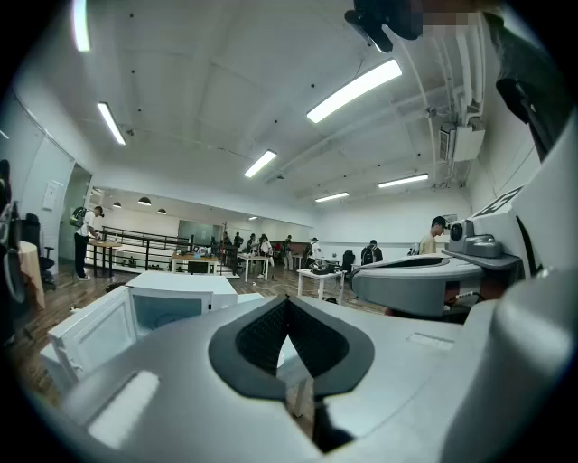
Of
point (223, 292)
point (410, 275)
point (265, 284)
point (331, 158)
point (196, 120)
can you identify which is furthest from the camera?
point (265, 284)

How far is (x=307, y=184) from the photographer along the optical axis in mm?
4594

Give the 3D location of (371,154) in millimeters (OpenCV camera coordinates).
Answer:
(1966, -1786, 2696)

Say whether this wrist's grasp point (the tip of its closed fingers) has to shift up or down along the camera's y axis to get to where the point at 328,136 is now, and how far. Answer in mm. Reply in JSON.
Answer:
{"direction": "up", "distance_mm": 2021}

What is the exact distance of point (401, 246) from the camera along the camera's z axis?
3505 mm

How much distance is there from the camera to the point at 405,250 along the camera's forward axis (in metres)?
3.394

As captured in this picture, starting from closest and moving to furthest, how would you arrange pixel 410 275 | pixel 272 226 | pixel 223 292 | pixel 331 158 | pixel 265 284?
pixel 410 275 < pixel 223 292 < pixel 331 158 < pixel 265 284 < pixel 272 226

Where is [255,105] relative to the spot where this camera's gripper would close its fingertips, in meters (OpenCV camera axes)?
(-0.615, -2.299, 1.807)

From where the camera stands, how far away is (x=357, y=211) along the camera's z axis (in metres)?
4.803

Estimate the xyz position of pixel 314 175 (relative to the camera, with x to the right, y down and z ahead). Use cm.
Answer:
(80.1, -165.1, 399.2)

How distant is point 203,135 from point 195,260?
9.452ft

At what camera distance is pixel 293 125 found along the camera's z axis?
7.627 ft

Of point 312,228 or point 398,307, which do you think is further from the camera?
point 312,228

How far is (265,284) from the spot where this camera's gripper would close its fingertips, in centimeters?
398.0

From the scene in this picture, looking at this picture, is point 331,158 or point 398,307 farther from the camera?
point 331,158

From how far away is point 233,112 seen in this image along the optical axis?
204.1 cm

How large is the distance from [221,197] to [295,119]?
2889 millimetres

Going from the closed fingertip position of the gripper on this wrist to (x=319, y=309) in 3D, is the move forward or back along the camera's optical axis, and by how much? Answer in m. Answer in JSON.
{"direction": "back", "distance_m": 0.031}

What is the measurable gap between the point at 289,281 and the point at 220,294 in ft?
12.974

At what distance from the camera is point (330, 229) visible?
18.294 feet

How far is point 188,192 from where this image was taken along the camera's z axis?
125.17 inches

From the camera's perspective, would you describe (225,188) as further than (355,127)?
Yes

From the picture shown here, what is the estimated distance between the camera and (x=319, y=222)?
603.3 centimetres

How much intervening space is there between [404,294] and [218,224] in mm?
5588

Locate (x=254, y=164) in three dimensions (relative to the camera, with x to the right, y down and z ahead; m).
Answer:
(-0.704, -1.334, 2.579)

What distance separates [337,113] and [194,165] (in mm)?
3813

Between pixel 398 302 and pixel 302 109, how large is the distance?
9.526 feet
